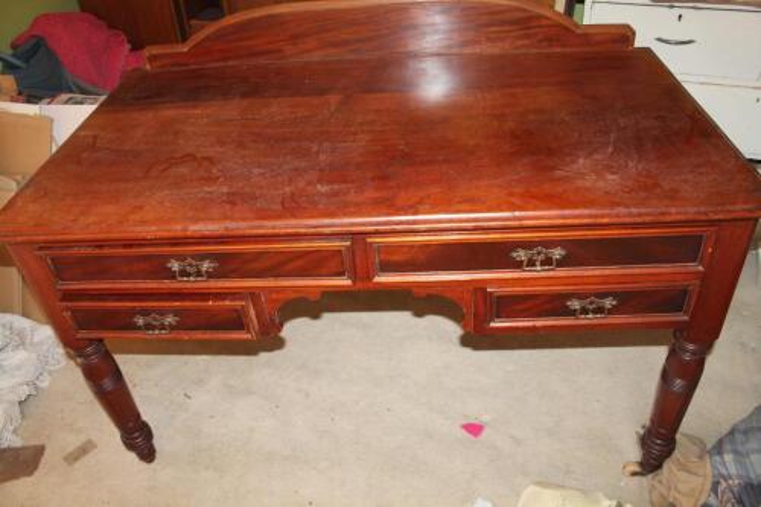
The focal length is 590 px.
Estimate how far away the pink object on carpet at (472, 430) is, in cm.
195.8
